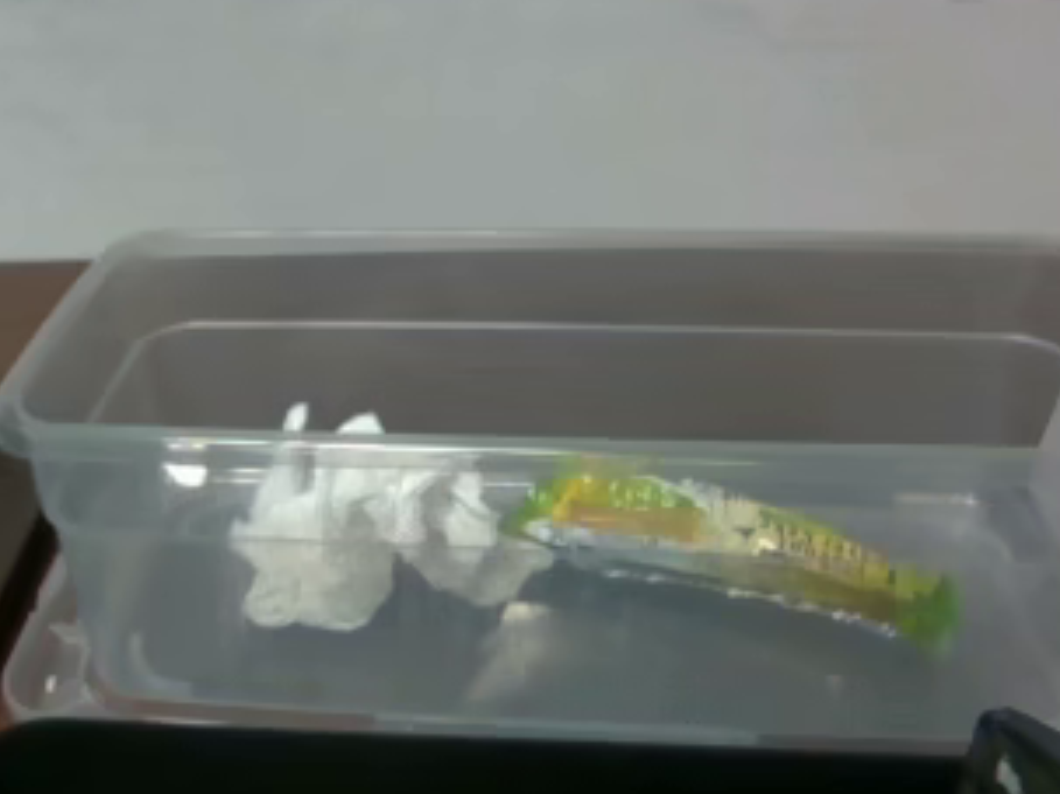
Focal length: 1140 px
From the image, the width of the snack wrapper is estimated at 26 mm.
